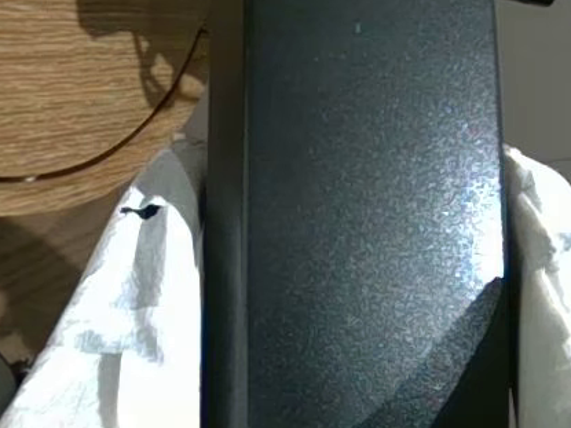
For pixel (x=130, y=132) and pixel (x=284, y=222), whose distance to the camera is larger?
Of pixel (x=130, y=132) and pixel (x=284, y=222), the one sitting further away is pixel (x=130, y=132).
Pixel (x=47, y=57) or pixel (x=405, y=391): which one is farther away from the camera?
When pixel (x=47, y=57) and pixel (x=405, y=391) are compared by camera distance, the farther is pixel (x=47, y=57).
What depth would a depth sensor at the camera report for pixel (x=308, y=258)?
The image puts pixel (x=308, y=258) at a depth of 9.7 cm.
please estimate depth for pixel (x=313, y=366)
In camera coordinates, pixel (x=313, y=366) has a depth of 9.4 cm.
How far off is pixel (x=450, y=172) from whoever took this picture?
Looking through the camera, pixel (x=450, y=172) is about 10.2 cm away.
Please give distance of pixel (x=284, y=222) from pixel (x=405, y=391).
Straight-line distance, pixel (x=284, y=222) to pixel (x=405, y=391): 2.2 cm.
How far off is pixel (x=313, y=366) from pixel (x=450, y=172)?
The straight-line distance between pixel (x=450, y=172) and pixel (x=313, y=366) is 2.7 cm.
